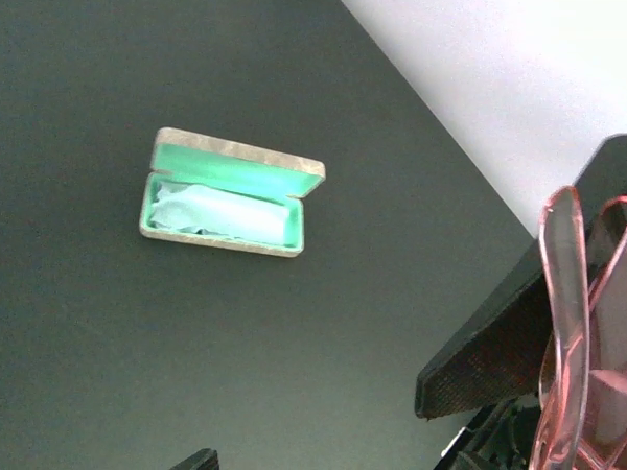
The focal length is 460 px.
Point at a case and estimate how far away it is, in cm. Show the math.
Position in the image: (270, 177)
Endpoints: (148, 180), (303, 212)
Apparent size = sqrt((303 - 148)**2 + (212 - 180)**2) = 158 px
Physical size ~ 16.0 cm
Distance = focal length * physical size / apparent size = 460 * 16.0 / 158 = 46.6 cm
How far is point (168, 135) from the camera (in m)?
0.39
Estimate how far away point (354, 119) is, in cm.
63.1
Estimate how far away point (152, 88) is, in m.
0.51
